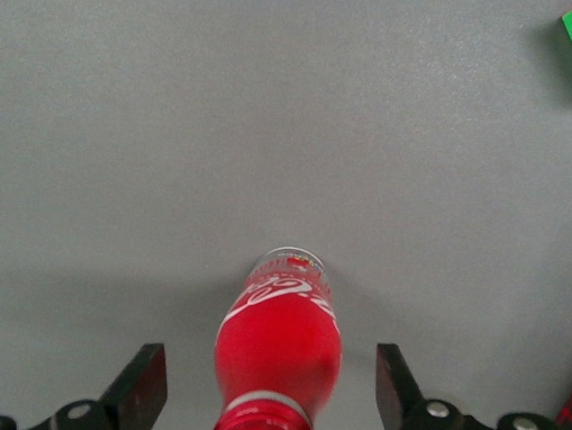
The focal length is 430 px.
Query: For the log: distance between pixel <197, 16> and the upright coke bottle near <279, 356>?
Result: approx. 22.4 cm
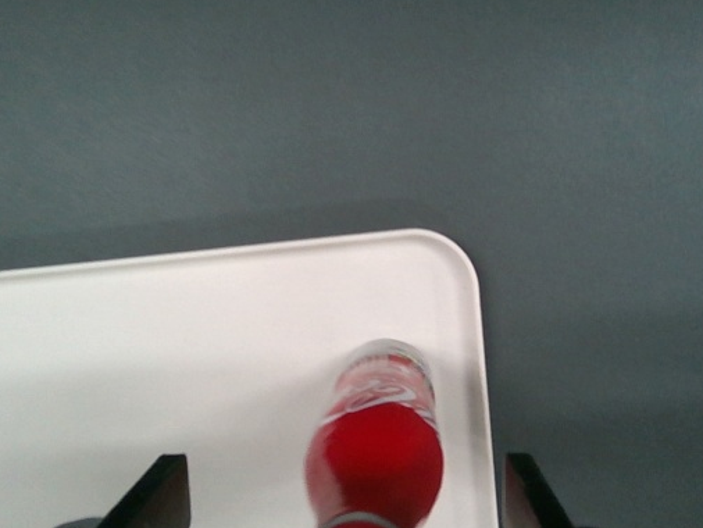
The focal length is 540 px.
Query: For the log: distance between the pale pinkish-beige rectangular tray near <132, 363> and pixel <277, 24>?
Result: approx. 21.7 cm
